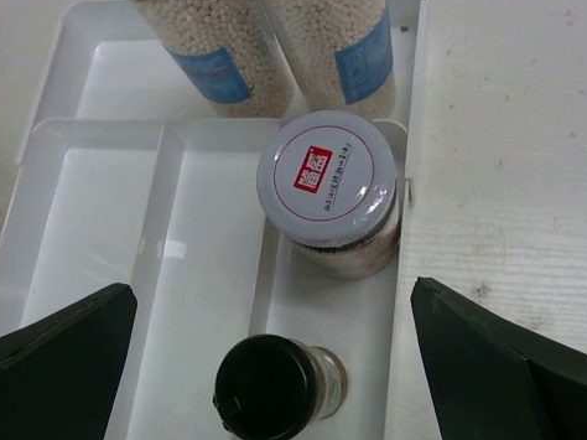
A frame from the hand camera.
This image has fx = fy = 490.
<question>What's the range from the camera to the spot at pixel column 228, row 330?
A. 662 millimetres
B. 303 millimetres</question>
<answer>B</answer>
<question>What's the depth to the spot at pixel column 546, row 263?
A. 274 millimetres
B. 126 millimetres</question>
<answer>A</answer>
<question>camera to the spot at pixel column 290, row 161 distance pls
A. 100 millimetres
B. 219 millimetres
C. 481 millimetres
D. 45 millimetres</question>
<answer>B</answer>
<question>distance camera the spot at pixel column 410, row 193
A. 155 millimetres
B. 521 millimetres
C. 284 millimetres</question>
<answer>C</answer>
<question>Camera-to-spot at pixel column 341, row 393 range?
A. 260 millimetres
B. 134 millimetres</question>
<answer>A</answer>
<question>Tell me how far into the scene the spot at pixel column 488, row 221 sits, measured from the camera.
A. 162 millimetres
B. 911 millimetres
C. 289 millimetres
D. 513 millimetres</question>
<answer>C</answer>
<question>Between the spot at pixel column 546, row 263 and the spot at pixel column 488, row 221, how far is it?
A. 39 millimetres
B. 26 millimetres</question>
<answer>A</answer>
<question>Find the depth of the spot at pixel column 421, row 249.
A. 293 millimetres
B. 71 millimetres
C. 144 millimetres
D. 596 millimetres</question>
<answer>A</answer>
